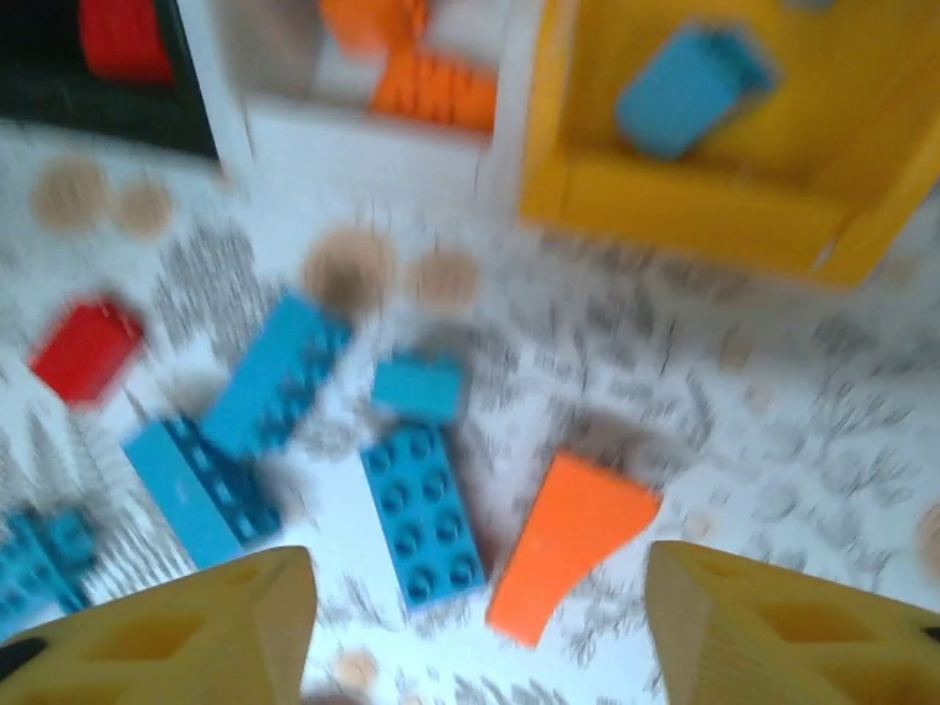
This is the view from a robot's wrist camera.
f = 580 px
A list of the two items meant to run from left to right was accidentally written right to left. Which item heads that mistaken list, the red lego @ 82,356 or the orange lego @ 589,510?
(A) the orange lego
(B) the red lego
(A)
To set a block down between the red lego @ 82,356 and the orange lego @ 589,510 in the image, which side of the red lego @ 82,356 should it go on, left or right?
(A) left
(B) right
(B)
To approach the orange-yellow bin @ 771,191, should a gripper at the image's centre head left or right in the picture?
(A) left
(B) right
(B)
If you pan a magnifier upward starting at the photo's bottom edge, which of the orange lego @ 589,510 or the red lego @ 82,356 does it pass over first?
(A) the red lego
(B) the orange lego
(B)
